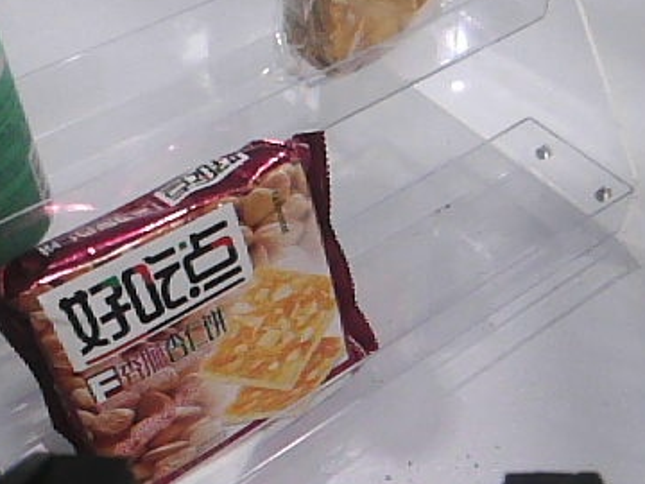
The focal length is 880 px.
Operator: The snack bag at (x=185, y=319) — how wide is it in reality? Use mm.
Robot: Side to side, the width of the snack bag at (x=185, y=319) is about 135 mm.
